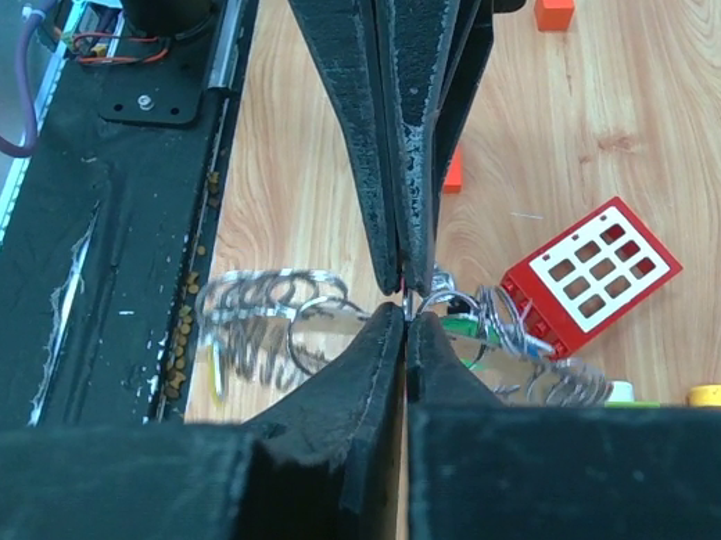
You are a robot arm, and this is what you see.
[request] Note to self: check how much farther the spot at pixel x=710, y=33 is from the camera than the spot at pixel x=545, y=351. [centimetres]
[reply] 9.6 centimetres
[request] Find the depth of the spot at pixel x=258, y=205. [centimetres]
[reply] 42.2 centimetres
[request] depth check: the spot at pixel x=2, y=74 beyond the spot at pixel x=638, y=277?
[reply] yes
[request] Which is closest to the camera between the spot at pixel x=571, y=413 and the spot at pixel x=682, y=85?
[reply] the spot at pixel x=571, y=413
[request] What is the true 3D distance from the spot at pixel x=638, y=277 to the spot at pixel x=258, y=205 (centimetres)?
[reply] 25.7 centimetres
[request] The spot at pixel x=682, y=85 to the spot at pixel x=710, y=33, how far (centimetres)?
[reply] 6.6 centimetres
